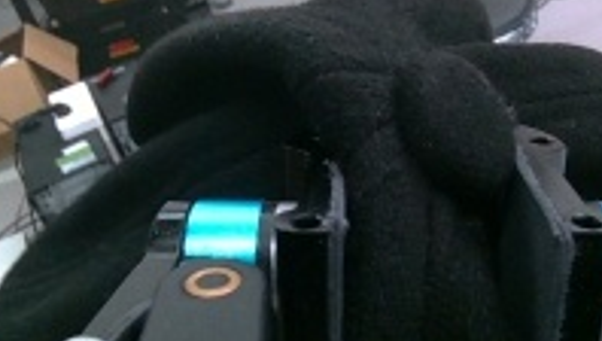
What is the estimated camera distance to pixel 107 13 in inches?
97.43

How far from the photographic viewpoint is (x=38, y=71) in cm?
217.6

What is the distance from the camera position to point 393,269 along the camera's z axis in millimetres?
85

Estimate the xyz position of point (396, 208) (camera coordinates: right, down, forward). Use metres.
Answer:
(0.013, 0.005, 0.089)

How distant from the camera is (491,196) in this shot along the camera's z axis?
0.092 meters

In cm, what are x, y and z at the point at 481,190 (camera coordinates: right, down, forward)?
(2.6, 0.3, 9.1)

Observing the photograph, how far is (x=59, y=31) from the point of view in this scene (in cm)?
246.0

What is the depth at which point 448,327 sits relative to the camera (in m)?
0.083

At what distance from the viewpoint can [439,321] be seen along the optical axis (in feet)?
0.273

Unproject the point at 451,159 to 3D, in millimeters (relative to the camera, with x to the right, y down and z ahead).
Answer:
(21, -2, 91)

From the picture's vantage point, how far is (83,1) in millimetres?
2427

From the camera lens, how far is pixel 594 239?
74 mm
